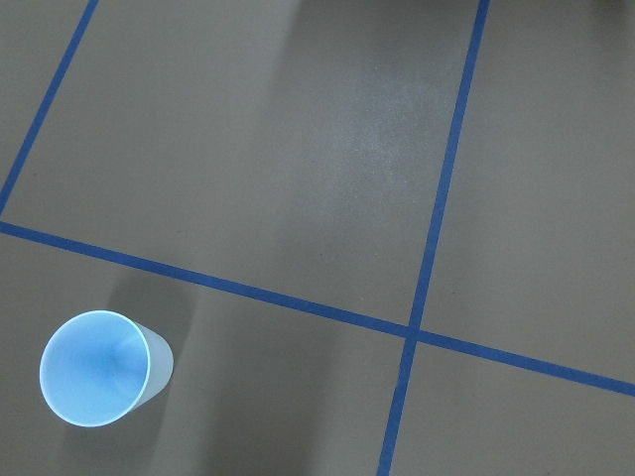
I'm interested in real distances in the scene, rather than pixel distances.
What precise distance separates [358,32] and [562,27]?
8.19 inches

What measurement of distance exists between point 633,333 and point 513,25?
318mm

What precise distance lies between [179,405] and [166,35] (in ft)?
1.193

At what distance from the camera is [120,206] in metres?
0.429

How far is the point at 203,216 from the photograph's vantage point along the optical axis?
0.425 m

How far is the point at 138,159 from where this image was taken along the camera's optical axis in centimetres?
44.0

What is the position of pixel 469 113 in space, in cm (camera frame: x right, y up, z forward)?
(14.8, 12.0, 44.6)

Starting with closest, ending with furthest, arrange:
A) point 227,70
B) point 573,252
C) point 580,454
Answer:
point 580,454
point 573,252
point 227,70

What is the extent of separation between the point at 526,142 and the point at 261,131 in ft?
0.835

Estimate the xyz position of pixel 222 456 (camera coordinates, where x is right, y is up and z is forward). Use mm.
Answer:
(-78, -181, 376)

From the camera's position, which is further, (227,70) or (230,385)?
(227,70)

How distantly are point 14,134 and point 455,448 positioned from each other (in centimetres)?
50.0

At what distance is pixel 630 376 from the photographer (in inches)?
15.19

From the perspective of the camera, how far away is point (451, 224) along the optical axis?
0.419m

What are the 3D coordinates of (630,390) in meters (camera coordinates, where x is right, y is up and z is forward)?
(0.263, -0.130, 0.383)

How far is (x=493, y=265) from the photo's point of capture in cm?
41.0

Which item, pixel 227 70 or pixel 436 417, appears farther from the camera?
pixel 227 70

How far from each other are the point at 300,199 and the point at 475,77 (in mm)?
215

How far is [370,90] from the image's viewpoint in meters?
0.453

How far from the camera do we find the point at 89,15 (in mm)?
481

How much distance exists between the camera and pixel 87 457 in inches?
14.87

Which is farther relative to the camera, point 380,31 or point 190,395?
point 380,31

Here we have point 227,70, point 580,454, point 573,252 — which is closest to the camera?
point 580,454
